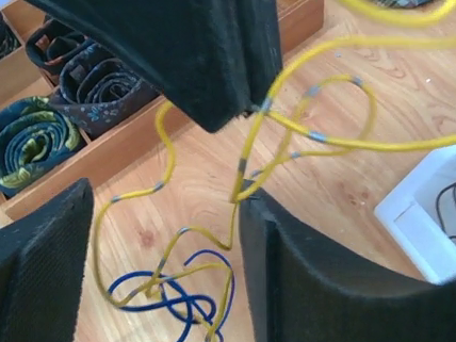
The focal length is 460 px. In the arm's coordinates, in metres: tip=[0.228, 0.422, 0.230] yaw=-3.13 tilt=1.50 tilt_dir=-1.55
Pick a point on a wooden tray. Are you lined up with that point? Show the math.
Wooden tray: pixel (12, 80)
Going straight down, the gripper lands at: (167, 191)
Gap right in the image: about -0.227 m
Gap up in the image: about 0.265 m
Image right, in the arm's axes = (cos(yaw), sin(yaw)) = (cos(-3.13), sin(-3.13)) = (-1.000, -0.012)
Image up, in the arm's axes = (-sin(yaw), cos(yaw)) = (0.012, -1.000)
Move = gap right * image right + gap up * image up = -0.227 * (-1.000, -0.012) + 0.265 * (0.012, -1.000) = (0.230, -0.262) m
Goal = tip + move = (0.228, 0.422) + (0.230, -0.262) = (0.458, 0.160) m
Distance to move = sqrt(0.230^2 + (-0.262)^2) = 0.349 m
Lined up (within 0.02 m)? 0.349 >= 0.02, so no
